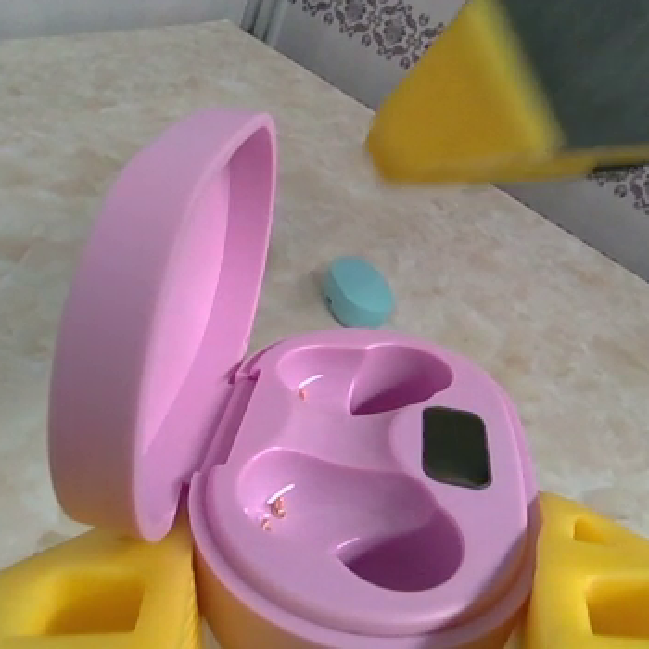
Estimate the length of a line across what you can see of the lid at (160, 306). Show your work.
Real size ≈ 4.6 cm
Opposite edges: (100, 525), (215, 110)
Size in pixels = √((215 - 100)² + (525 - 110)²) = 431 px
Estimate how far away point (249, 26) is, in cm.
95.1
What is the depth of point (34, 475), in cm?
33.5
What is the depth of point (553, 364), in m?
0.566
